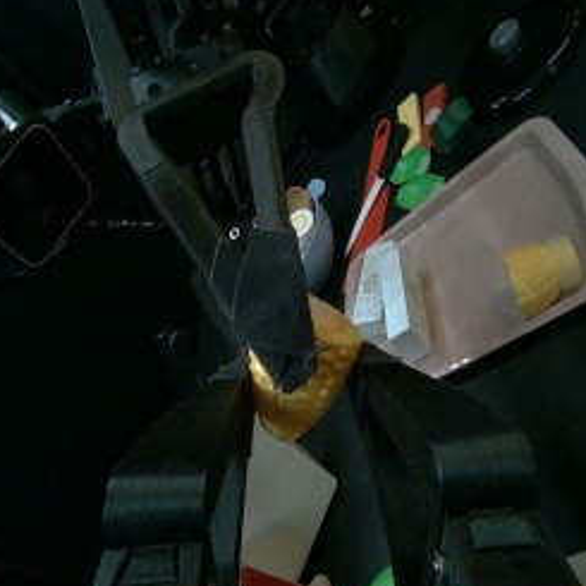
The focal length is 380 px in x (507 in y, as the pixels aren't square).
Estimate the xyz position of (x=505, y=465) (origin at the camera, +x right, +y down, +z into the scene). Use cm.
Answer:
(4.1, 2.5, 7.2)

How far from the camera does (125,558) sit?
0.223ft

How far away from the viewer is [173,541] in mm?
69

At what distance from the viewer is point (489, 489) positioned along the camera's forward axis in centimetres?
7.1

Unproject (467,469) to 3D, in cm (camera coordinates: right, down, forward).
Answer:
(3.4, 2.6, 7.1)

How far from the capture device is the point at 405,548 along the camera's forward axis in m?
0.099

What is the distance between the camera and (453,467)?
7.1cm

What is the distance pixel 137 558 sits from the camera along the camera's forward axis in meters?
0.068

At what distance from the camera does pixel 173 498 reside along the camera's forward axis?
0.227ft

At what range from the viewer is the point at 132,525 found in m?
0.068

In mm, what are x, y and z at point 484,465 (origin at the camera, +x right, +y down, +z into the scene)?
(37, 25, 72)

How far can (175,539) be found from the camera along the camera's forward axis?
6.9cm
